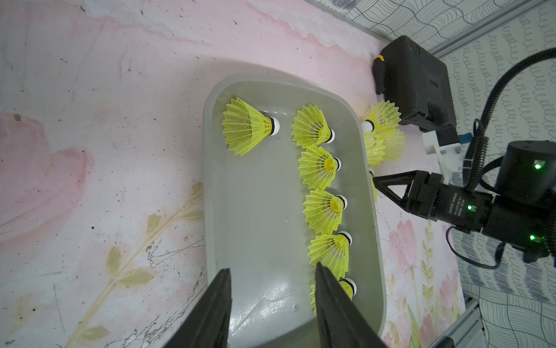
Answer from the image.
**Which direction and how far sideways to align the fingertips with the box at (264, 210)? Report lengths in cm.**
left by 1.3 cm

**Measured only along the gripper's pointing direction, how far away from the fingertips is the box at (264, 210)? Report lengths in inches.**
approximately 6.4 in

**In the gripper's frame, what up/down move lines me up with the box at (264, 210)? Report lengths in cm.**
down by 8.9 cm

